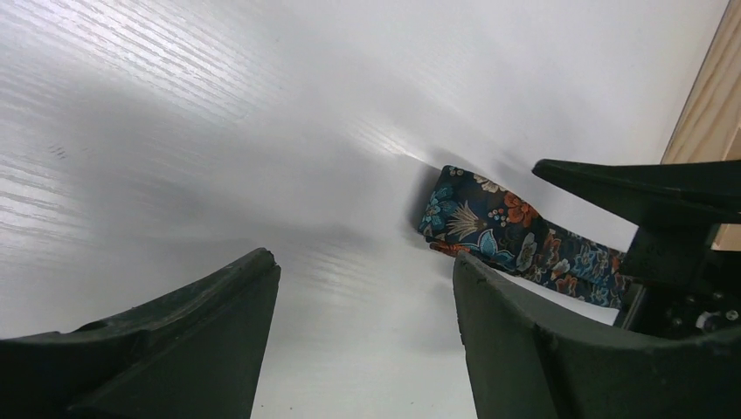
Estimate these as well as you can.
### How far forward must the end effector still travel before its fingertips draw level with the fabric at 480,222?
Looks like 0.042m.

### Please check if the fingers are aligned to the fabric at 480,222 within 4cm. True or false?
False

